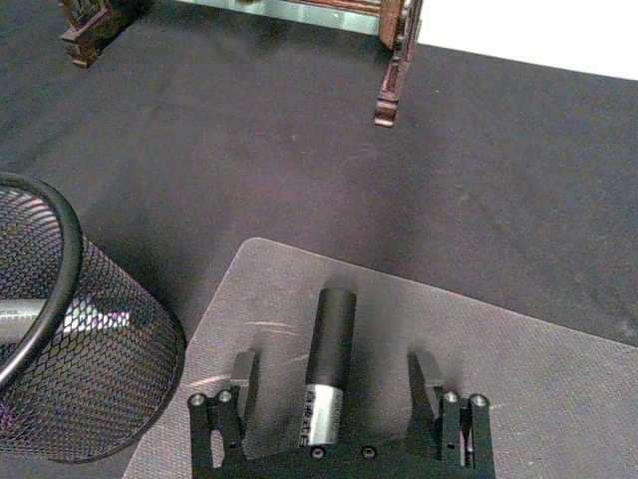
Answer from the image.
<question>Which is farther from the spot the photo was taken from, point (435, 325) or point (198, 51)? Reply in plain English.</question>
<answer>When point (435, 325) and point (198, 51) are compared by camera distance, the farther is point (198, 51).</answer>
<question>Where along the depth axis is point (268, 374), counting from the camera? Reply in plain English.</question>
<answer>The estimated depth of point (268, 374) from the camera is 19.0 cm.</answer>
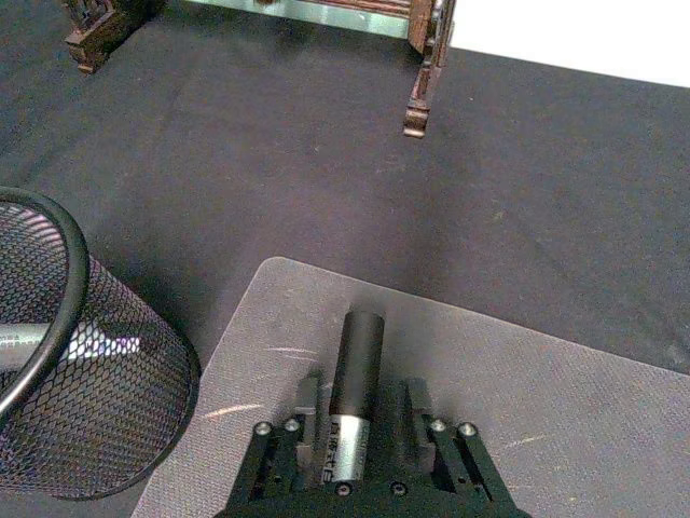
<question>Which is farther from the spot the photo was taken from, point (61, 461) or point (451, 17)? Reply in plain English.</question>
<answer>When point (61, 461) and point (451, 17) are compared by camera distance, the farther is point (451, 17).</answer>
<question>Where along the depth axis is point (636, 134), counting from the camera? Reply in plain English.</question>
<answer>The estimated depth of point (636, 134) from the camera is 27.0 cm.</answer>
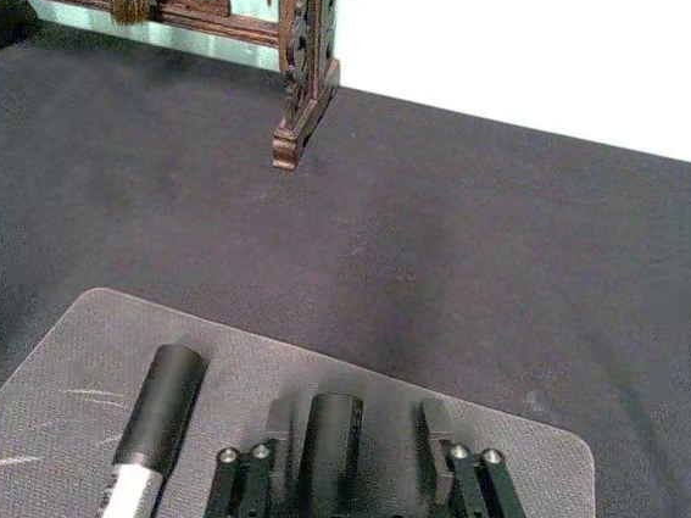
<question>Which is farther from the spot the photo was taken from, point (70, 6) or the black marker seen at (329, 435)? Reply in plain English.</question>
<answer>When point (70, 6) and the black marker seen at (329, 435) are compared by camera distance, the farther is point (70, 6).</answer>
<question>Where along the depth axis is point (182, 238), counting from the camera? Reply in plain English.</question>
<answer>The estimated depth of point (182, 238) from the camera is 24.8 cm.</answer>
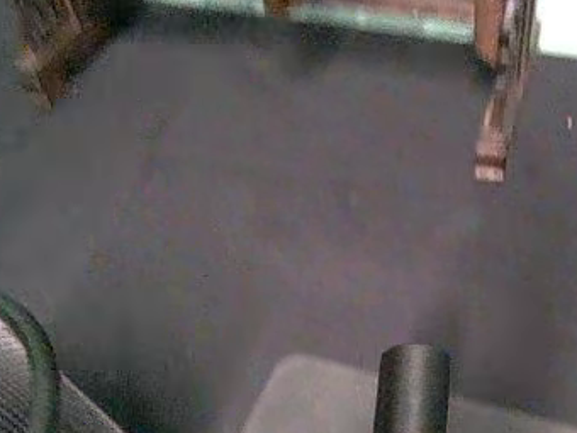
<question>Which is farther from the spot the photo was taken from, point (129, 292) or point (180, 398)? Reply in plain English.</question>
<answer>When point (129, 292) and point (180, 398) are compared by camera distance, the farther is point (129, 292).</answer>
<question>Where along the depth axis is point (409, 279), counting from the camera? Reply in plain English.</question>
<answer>The estimated depth of point (409, 279) from the camera is 27.4 cm.</answer>
